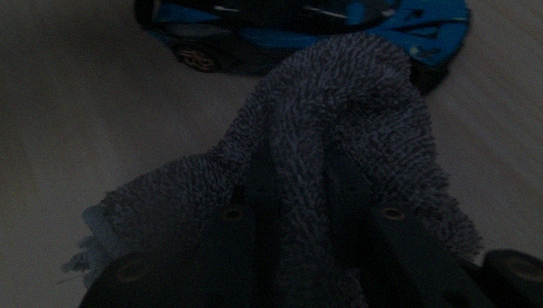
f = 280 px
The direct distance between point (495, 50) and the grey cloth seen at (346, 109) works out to 0.097 m.
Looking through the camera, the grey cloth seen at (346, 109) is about 0.087 m away.
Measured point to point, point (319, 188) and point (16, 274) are 0.153 m apart.
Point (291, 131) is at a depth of 0.084 m.
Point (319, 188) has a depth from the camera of 0.078 m.
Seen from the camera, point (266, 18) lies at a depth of 0.109 m.
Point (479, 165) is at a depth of 0.115 m.
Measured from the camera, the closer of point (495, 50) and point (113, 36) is point (495, 50).
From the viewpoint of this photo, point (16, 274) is 0.132 m away.
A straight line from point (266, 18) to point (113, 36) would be 0.116 m long.
